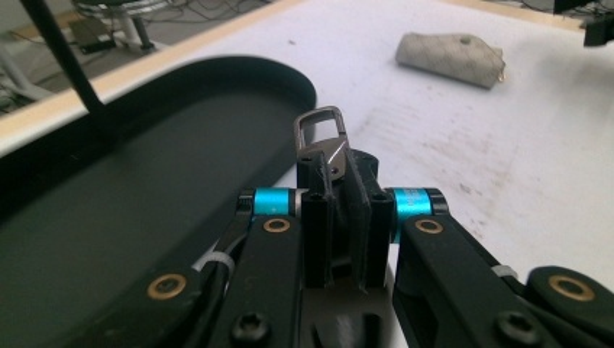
Which is the more faraway one, pixel (x=87, y=86) or pixel (x=180, y=80)? -> Pixel (x=180, y=80)
Let me know whether pixel (x=459, y=123) is farther from the camera than 410 mm. -> No
Depth to pixel (x=561, y=108), please. I need it in millimetres. A rough figure will do. -> 308 mm
Quick one: depth of pixel (x=294, y=96), in millimetres? A rough figure will do. -> 308 mm
which of pixel (x=498, y=123) and pixel (x=322, y=83) does the camera see from farther away -> Pixel (x=322, y=83)
